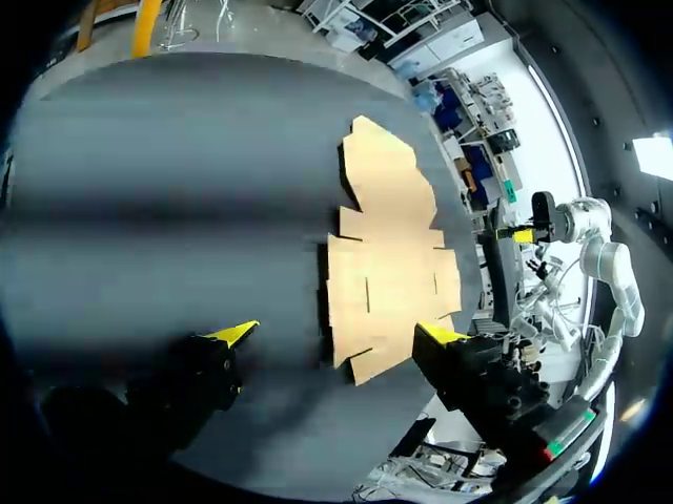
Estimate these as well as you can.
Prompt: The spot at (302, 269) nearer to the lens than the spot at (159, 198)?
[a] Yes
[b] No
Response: [b]

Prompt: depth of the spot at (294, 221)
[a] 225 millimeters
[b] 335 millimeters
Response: [a]

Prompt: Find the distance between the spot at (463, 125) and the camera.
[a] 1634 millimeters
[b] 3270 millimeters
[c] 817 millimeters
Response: [b]

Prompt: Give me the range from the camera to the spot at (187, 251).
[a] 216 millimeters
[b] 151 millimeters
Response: [b]

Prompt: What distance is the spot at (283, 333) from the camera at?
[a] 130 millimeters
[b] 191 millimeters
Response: [b]

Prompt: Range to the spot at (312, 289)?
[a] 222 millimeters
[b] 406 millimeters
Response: [a]

